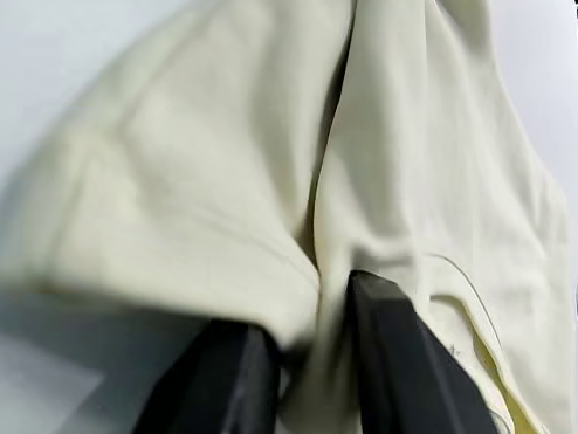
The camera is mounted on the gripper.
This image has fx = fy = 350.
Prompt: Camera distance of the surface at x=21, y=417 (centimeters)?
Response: 6 cm

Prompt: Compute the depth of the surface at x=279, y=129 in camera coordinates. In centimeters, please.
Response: 9 cm

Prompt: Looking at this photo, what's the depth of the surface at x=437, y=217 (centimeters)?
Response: 14 cm

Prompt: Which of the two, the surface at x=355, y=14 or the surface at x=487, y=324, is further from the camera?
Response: the surface at x=487, y=324

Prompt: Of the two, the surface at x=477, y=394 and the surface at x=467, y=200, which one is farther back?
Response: the surface at x=467, y=200

